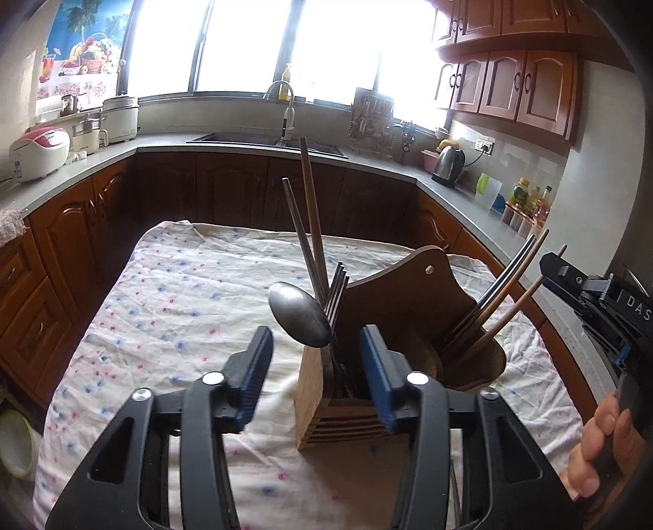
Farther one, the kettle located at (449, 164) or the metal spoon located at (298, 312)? the kettle
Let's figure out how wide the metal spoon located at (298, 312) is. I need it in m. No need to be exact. 0.02 m
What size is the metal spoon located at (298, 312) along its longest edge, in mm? 35 mm
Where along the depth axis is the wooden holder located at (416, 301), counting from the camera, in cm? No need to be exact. 17 cm
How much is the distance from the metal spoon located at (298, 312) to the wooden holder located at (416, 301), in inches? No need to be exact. 4 in
